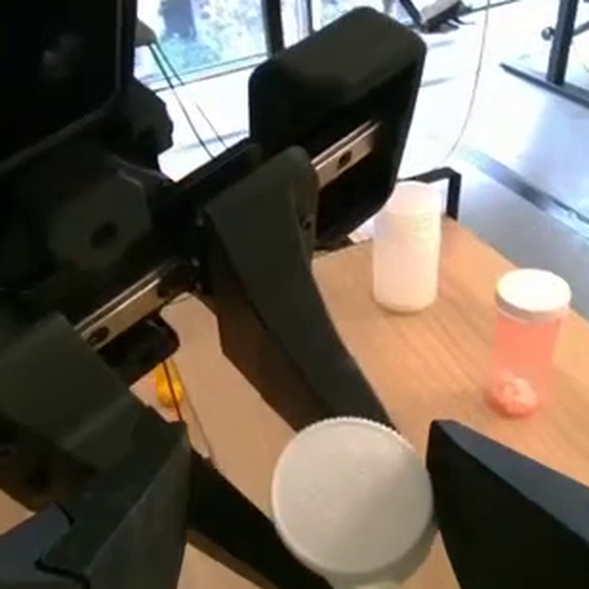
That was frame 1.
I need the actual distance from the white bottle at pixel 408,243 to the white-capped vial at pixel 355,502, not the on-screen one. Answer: Estimated: 0.224 meters.
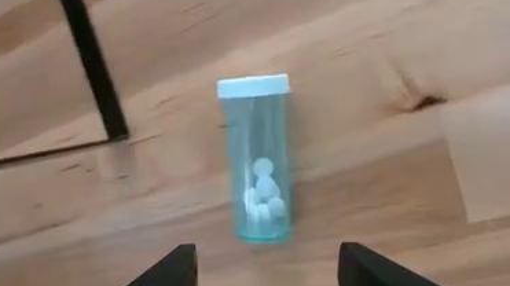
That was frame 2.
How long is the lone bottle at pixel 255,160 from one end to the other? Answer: Roughly 0.066 meters at its longest.
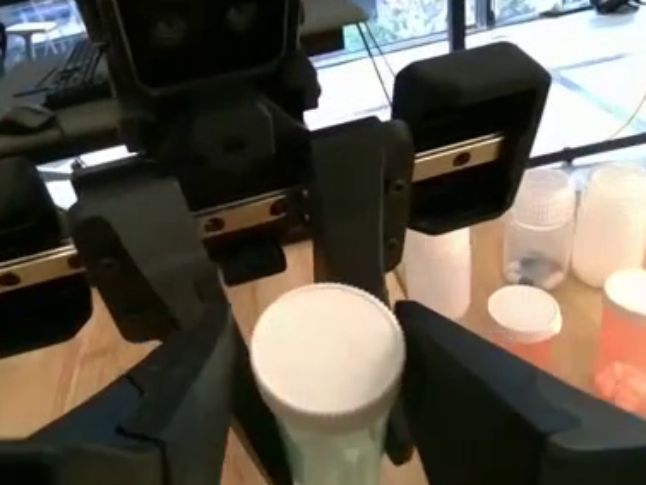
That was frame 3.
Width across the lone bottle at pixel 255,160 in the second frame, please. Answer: roughly 0.024 meters
